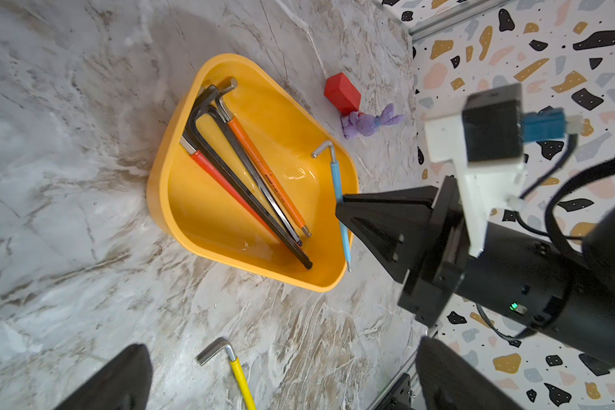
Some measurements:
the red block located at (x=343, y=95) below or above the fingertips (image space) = above
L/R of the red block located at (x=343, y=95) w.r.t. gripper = right
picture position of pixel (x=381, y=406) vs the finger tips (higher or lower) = lower
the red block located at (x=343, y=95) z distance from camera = 41.2 cm
